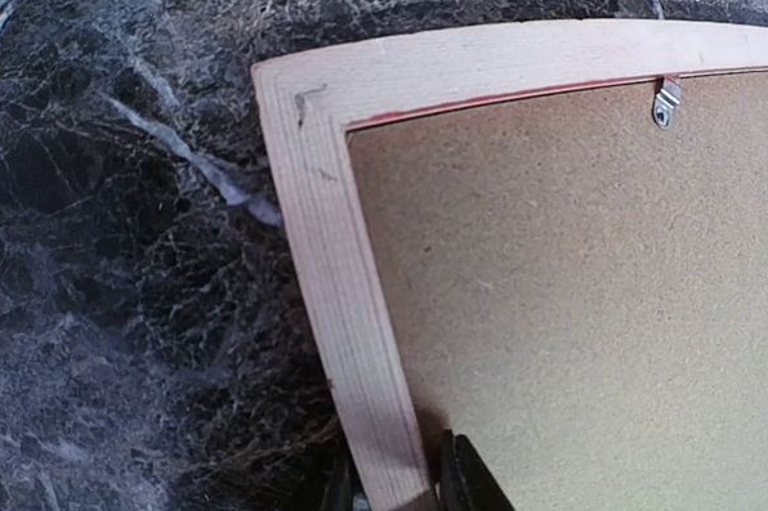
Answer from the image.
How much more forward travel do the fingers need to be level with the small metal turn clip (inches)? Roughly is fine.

Approximately 2 inches.

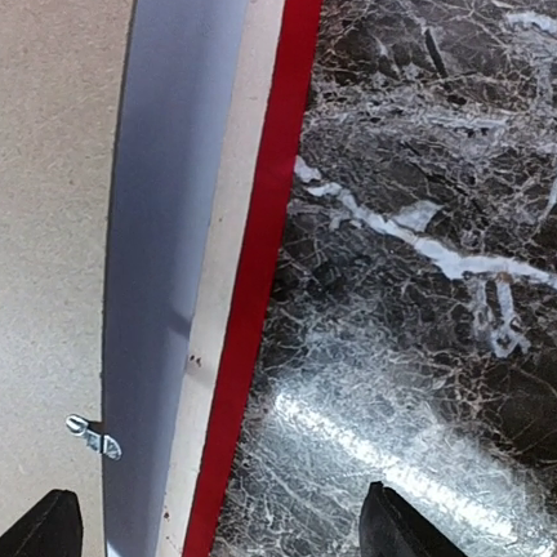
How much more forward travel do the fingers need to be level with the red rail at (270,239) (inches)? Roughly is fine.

Approximately 3 inches.

